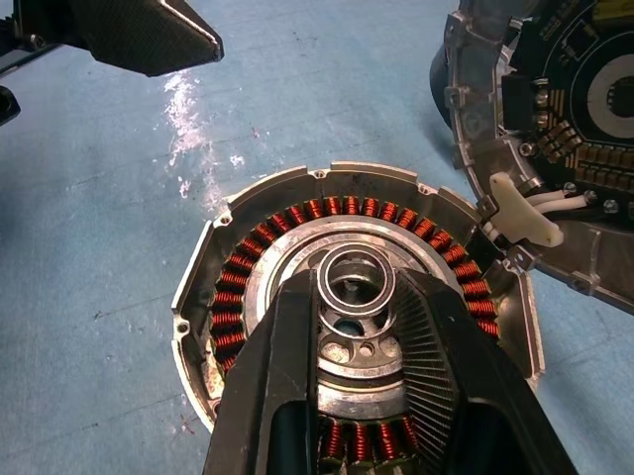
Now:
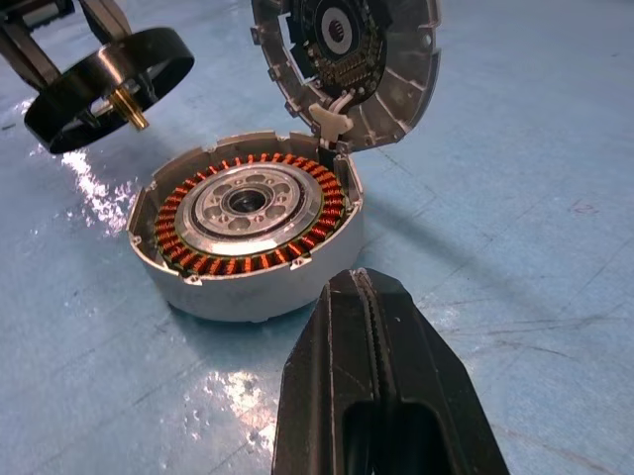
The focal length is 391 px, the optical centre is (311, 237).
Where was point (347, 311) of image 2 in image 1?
on the gripper
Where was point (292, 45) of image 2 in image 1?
[510, 70]
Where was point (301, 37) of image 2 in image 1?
[539, 68]
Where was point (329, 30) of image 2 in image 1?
[611, 89]
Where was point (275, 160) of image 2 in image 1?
[406, 225]
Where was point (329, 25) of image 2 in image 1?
[615, 81]
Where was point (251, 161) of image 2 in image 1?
[370, 213]
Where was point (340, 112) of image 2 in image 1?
[548, 214]
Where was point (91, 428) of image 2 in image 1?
out of view
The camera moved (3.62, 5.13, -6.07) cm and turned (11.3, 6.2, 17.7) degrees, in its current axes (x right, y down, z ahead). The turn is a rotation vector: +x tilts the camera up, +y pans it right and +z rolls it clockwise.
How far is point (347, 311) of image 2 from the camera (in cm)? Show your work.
Same point in image 1: it moves with the camera, so can't triangulate
Estimated depth ≈ 7.8 cm
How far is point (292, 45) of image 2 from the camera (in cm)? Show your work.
Same point in image 1: (510, 70)
Lens distortion: small
Without the rotation = (510, 70) rotated by (-11.3, -6.2, -17.7) degrees = (406, 119)
Parallax in x = 406 - 292 = 114 px
Pixels from centre = 406 - 311 = 95 px
Depth = (focal length × move right - pixels from centre × move ahead) / parallax = (391 × 3.62 - 95 × (-6.07)) / 114 = (1415.42 - (-576.65)) / 114 = 1992.07 / 114 = 17.5 cm
